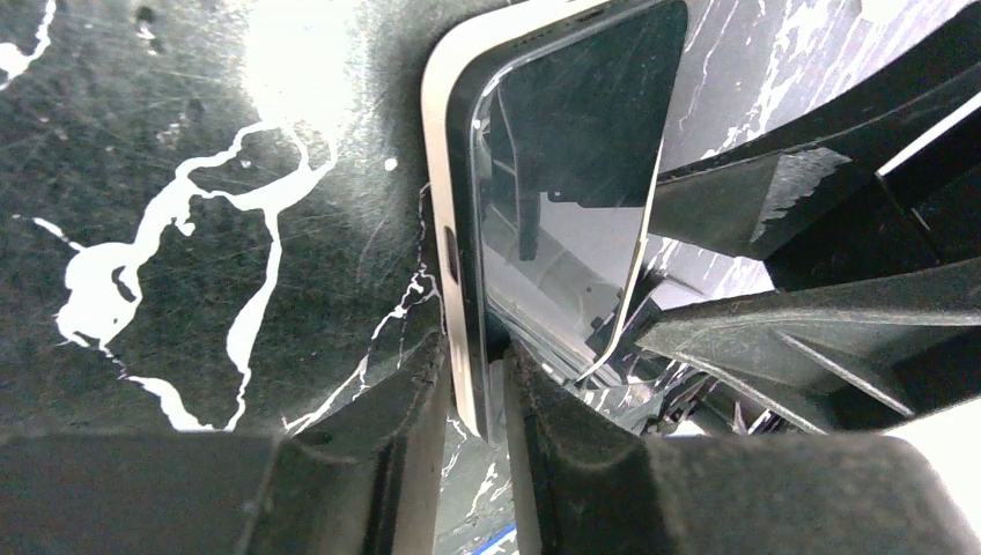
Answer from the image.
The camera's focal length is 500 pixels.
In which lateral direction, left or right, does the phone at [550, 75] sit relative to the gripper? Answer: right
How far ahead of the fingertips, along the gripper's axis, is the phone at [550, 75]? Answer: 0.010 metres
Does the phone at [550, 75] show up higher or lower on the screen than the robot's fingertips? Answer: higher
